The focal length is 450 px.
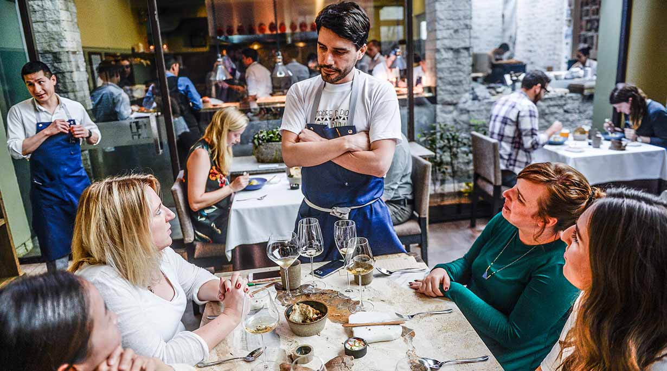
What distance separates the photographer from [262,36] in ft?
19.1

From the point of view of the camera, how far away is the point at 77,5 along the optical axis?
13.9 feet

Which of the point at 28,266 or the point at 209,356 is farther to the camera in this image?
the point at 28,266

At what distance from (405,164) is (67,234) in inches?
108

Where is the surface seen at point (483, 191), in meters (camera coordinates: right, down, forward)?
(1.51, 0.06, 4.52)

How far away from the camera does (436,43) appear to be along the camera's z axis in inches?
199

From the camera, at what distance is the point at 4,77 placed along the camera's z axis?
4008mm

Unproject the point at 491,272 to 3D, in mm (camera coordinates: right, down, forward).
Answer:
(615, 340, 1757)

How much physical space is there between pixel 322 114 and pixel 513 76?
4.81 metres

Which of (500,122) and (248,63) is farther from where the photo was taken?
(248,63)

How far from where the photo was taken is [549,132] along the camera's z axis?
14.5 feet

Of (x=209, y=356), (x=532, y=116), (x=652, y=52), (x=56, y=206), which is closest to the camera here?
(x=209, y=356)

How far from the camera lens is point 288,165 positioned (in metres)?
2.15

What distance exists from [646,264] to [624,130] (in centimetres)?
448

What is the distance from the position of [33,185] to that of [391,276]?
10.2 feet

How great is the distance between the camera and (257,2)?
5250 millimetres

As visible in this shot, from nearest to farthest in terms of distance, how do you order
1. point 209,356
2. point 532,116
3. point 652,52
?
1. point 209,356
2. point 532,116
3. point 652,52

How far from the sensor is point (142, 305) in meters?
1.40

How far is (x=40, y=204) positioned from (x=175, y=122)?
1.50 m

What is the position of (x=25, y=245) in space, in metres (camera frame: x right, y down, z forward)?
(-3.00, 0.58, 4.38)

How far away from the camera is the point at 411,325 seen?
1455mm

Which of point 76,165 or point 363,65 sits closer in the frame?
point 76,165

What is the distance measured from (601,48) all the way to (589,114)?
803 mm
